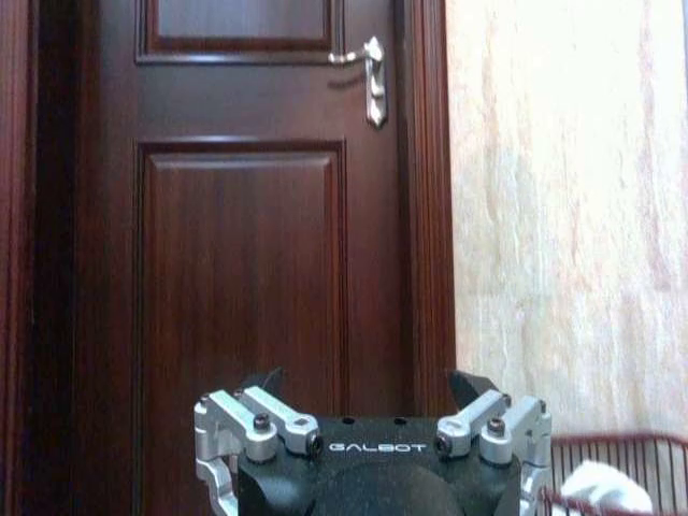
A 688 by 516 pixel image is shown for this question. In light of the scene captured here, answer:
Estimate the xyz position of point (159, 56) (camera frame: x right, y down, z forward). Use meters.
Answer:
(-0.396, -0.328, 0.738)

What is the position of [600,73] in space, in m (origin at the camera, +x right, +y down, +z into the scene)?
(0.503, -0.282, 0.691)

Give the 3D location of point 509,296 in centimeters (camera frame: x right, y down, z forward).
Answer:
(30.4, 4.6, 65.7)

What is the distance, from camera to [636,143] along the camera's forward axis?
0.687 meters

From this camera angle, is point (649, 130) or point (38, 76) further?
point (649, 130)

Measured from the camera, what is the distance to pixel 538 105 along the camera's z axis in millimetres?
681

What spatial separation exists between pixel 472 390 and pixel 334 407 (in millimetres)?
574

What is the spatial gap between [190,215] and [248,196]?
0.401 ft

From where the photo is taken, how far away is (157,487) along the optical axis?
0.702 m

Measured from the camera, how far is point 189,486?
2.315ft

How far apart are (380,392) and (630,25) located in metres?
0.752

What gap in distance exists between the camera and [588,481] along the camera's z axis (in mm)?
546

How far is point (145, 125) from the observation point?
728 millimetres

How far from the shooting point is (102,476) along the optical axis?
0.692 m

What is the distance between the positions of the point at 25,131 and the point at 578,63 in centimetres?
102.4

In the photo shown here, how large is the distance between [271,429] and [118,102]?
0.792 metres

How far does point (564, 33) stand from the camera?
693mm

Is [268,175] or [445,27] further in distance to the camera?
[268,175]

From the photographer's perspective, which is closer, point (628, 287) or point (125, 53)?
point (628, 287)

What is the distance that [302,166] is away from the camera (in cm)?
74.6

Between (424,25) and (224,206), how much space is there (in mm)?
480
